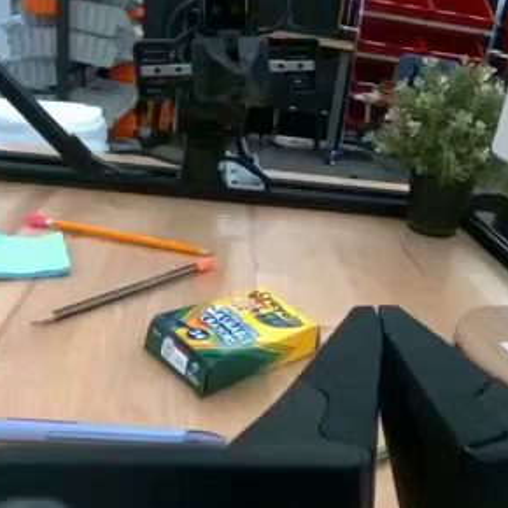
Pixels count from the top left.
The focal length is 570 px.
**Find a crayon box and give the pixel.**
(228, 342)

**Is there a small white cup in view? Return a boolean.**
false

